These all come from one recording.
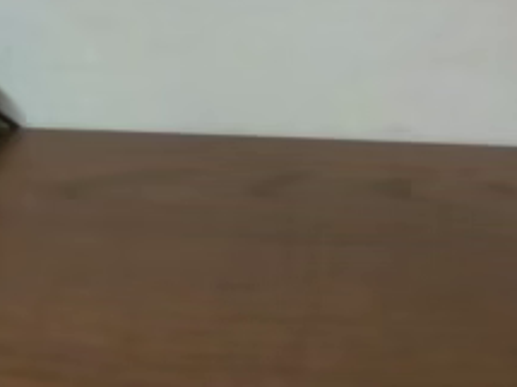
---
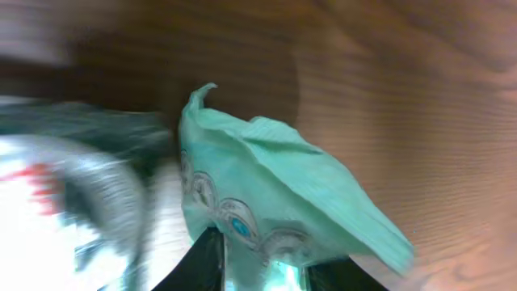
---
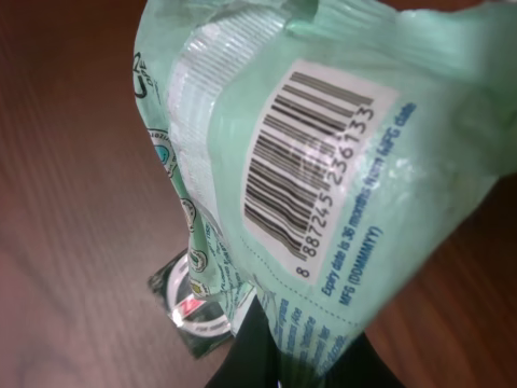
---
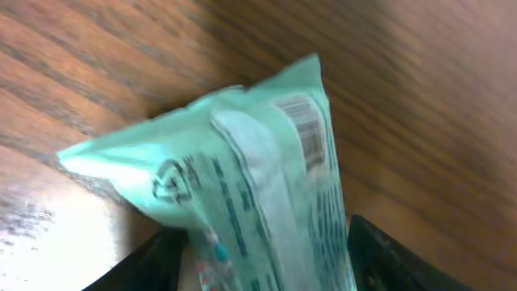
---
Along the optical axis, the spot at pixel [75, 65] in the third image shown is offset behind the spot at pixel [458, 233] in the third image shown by 8.2 centimeters.
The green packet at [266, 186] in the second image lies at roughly 7.4 centimeters from the camera.
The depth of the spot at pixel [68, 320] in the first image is 39.2 centimeters.
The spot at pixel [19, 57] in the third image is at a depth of 31.1 centimeters.
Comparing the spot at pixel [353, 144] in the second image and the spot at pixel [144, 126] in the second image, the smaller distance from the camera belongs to the spot at pixel [144, 126] in the second image.
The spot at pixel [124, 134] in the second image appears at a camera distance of 9.2 centimeters.
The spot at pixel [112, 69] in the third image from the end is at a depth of 8.6 centimeters.
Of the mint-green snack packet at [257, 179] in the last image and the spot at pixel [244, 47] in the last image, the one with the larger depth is the spot at pixel [244, 47] in the last image.
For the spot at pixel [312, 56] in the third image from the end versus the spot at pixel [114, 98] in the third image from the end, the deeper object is the spot at pixel [312, 56] in the third image from the end.
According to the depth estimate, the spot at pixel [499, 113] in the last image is 14.2 centimeters from the camera.
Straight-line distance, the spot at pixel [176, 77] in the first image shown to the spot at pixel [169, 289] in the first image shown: 22.4 centimeters.
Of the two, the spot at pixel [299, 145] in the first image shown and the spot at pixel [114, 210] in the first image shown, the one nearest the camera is the spot at pixel [114, 210] in the first image shown.
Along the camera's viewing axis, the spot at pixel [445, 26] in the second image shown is 14.8 centimeters out.
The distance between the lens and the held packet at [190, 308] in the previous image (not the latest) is 22.6 centimeters.
